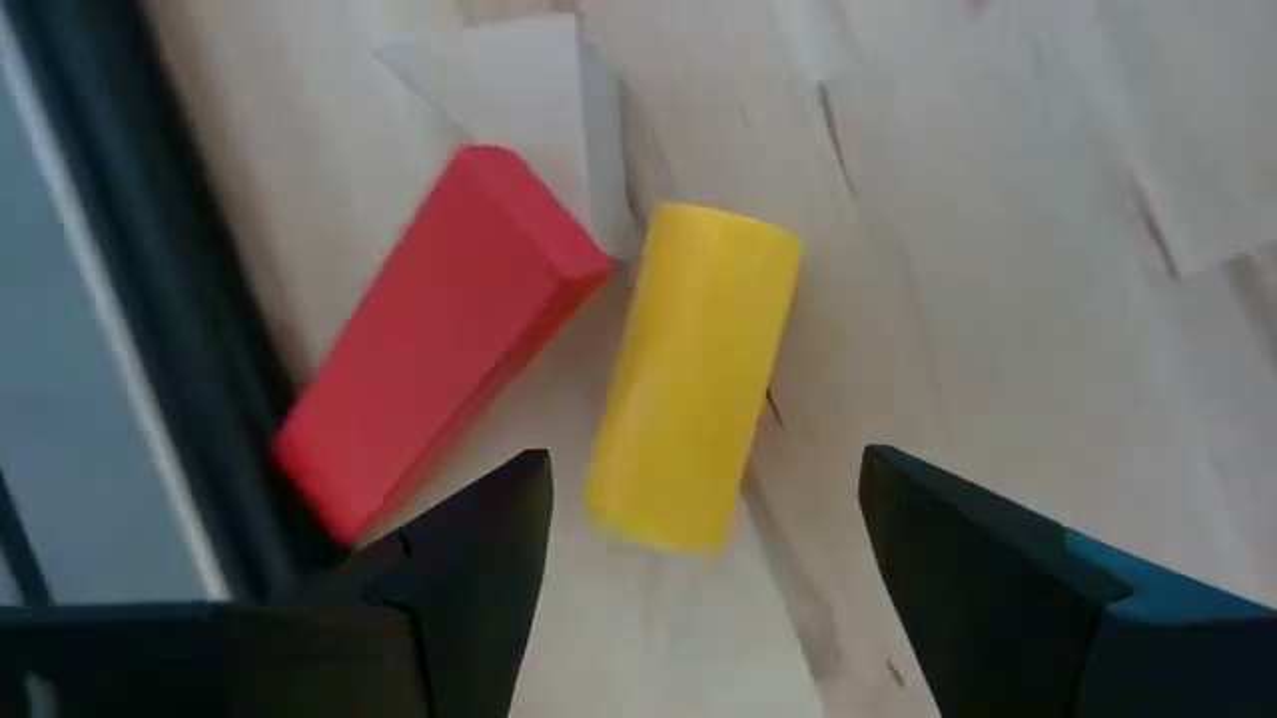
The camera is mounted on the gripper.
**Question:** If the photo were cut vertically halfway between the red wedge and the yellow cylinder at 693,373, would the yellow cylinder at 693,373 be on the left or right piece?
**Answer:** right

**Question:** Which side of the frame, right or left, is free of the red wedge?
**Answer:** right

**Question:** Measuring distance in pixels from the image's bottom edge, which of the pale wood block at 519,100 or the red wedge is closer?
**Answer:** the red wedge

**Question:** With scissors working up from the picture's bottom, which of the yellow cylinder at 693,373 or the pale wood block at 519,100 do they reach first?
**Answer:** the yellow cylinder

